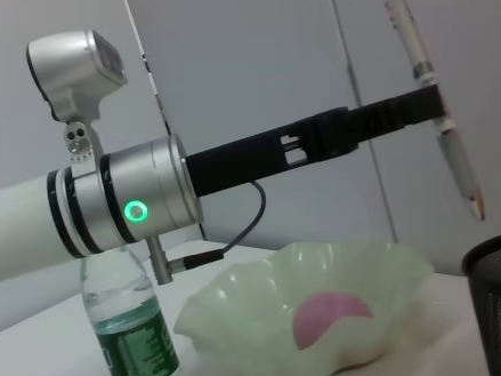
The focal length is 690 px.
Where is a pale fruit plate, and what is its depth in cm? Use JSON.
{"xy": [239, 317], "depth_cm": 65.5}
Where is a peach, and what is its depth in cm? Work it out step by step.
Position in the image: (330, 317)
Opposite edges: (293, 329), (358, 298)
Size in the image = sqrt((358 - 293)^2 + (329 - 298)^2) = 72 px
Physical size: about 5.7 cm
Distance = focal length * physical size / size in the image = 690 * 5.7 / 72 = 54.6 cm
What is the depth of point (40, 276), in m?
0.973
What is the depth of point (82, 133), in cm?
42.0
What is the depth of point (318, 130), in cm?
38.4
